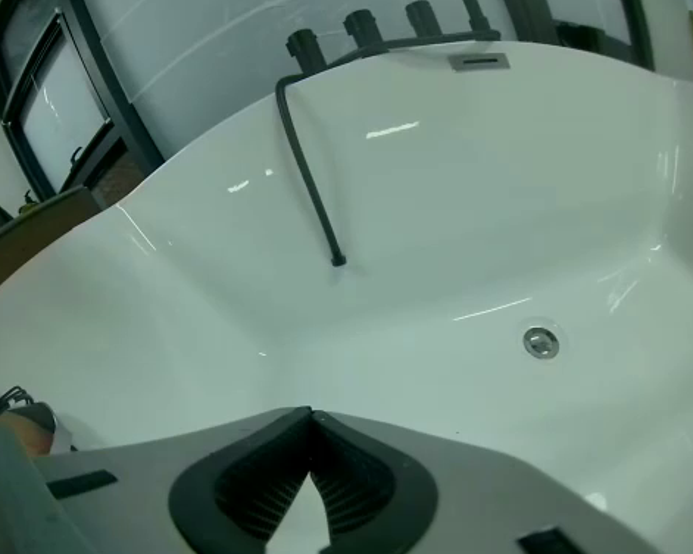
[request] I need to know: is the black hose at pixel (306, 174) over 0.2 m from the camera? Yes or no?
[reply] Yes.
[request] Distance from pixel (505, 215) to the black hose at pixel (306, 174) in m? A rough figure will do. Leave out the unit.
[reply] 0.31
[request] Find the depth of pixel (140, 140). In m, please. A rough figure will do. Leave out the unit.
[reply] 0.62
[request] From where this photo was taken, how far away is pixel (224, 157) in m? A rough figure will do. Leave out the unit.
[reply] 0.30
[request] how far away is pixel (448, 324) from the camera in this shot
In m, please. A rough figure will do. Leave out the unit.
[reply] 0.35
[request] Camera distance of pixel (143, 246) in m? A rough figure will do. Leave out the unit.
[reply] 0.32
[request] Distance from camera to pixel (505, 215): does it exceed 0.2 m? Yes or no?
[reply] Yes.
